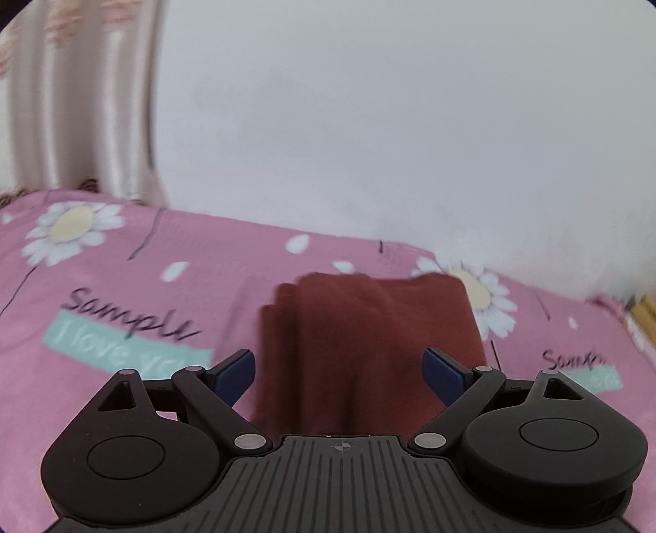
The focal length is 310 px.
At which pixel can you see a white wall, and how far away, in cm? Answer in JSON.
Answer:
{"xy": [369, 123], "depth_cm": 32.8}

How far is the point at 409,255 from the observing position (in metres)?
0.44

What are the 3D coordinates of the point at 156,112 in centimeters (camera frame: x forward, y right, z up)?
(29.3, -23.3, 21.3)

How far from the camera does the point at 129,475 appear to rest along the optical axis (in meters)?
0.04

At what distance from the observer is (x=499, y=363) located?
32.6cm

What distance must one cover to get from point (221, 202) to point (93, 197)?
25.6cm

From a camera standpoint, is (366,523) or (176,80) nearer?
(366,523)

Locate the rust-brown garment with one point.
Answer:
(369, 336)

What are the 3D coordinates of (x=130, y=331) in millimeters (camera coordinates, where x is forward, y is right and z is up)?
(252, -211, -50)

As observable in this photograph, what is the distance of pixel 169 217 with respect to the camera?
1.244 feet

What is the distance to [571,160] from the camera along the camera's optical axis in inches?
13.63

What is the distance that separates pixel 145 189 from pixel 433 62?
41.7 centimetres

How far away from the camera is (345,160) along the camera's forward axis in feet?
1.17

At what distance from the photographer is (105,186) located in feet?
1.25

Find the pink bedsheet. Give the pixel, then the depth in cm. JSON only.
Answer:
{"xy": [123, 287], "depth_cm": 28.6}

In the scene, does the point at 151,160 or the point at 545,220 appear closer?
the point at 151,160

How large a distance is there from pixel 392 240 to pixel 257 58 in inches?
11.96

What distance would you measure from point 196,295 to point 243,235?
11.7 centimetres

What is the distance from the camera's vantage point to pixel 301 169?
1.190 ft

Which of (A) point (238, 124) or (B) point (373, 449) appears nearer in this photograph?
(B) point (373, 449)
